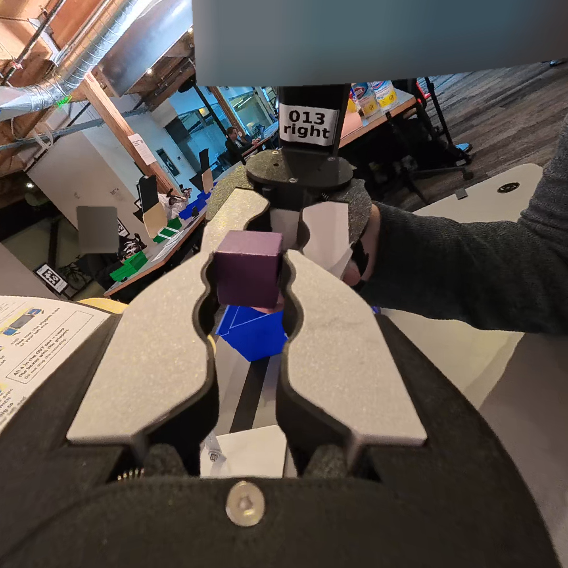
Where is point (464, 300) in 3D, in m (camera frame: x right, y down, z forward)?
(0.169, 0.015, 0.329)

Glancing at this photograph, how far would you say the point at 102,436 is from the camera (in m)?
0.06

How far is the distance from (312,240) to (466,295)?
0.22 m

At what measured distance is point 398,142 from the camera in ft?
7.36

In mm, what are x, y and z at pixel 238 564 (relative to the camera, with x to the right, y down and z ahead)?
(-6, 37, 43)

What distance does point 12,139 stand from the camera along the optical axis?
169.93 inches

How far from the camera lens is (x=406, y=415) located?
6.9 cm

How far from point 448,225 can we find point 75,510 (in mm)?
344

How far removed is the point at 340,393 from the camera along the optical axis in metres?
0.07

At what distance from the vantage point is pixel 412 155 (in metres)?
2.62

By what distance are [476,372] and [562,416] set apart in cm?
8.6

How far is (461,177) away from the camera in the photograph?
96.24 inches

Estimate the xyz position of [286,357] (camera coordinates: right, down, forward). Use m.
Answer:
(0.000, 0.018, 0.079)

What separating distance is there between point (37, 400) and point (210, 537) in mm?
47

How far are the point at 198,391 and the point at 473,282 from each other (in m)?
0.32

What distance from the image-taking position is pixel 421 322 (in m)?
0.52

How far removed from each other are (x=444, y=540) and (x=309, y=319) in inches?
2.09

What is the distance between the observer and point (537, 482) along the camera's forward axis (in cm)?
30.9
